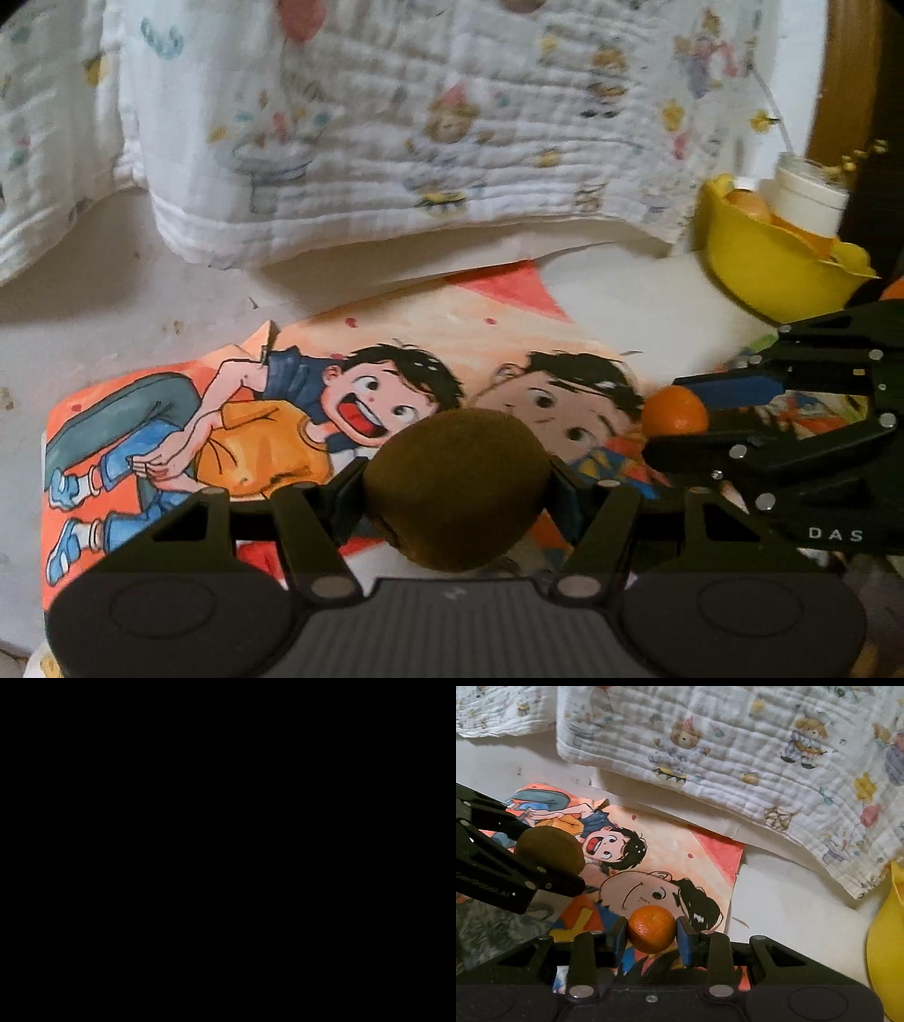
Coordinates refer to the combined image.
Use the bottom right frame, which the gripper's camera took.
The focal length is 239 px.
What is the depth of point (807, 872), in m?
0.262
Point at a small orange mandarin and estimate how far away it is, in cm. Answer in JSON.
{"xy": [652, 927], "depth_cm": 13.5}
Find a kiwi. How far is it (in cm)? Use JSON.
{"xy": [549, 848], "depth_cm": 17.2}
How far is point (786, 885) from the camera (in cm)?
27.1
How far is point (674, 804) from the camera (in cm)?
27.7
